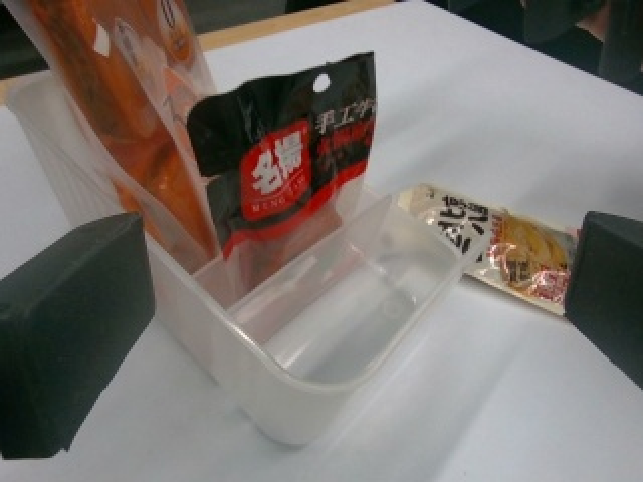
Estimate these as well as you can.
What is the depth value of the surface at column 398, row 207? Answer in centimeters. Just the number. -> 26.2
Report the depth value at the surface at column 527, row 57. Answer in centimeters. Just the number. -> 59.5
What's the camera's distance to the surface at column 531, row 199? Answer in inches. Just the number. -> 14.8
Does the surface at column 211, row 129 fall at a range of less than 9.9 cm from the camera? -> no
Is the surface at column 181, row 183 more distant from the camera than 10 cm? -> yes
